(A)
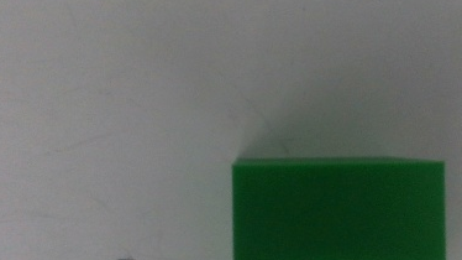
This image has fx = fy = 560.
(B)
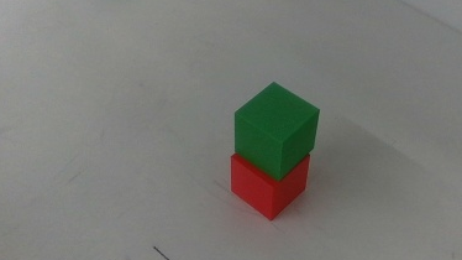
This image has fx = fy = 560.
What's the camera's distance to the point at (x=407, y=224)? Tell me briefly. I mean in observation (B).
I'd say 49.2 centimetres.
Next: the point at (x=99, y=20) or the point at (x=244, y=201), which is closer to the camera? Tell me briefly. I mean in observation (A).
The point at (x=244, y=201) is closer to the camera.
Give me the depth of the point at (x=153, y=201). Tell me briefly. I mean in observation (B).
Estimated at 50.7 centimetres.
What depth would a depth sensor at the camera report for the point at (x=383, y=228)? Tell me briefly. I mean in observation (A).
It's about 12.3 centimetres away.
